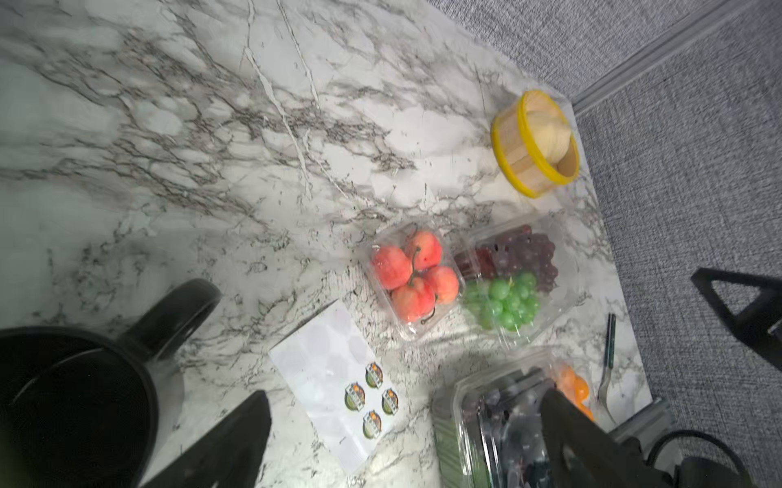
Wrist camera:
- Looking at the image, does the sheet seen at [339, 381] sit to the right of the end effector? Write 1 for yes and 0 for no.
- 0
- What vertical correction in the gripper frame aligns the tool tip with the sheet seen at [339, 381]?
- down by 116 mm
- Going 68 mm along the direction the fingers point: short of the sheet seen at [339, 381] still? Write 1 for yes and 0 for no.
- 1
